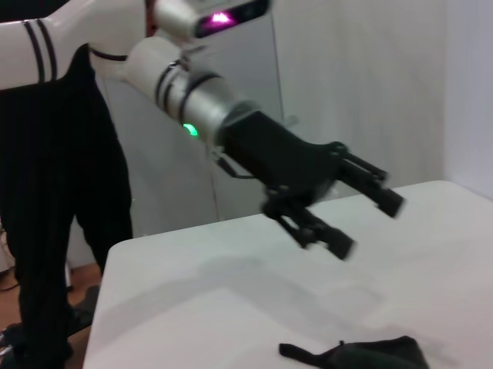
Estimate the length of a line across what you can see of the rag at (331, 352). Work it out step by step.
Actual span: about 12.8 cm
Edge pixels: (279, 352), (422, 352)
Span in pixels = 422 - 279 = 143 px
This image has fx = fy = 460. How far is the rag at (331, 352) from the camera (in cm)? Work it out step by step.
Depth = focal length * actual span / span in pixels = 460 * 12.8 / 143 = 41.2 cm
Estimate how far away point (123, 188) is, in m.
1.45
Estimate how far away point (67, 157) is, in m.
1.28
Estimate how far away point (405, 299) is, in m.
0.51
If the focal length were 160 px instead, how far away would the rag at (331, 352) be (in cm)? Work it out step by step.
Depth = focal length * actual span / span in pixels = 160 * 12.8 / 143 = 14.3 cm
